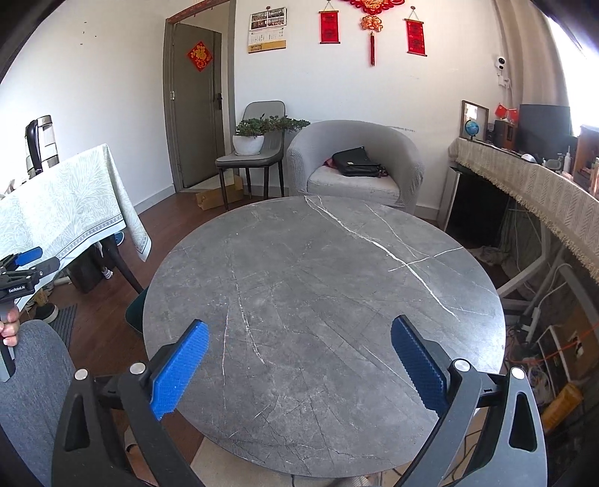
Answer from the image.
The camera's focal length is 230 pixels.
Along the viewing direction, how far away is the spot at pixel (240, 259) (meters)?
~0.300m
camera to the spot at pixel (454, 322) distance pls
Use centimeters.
~20.0cm
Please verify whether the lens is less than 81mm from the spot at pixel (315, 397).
No
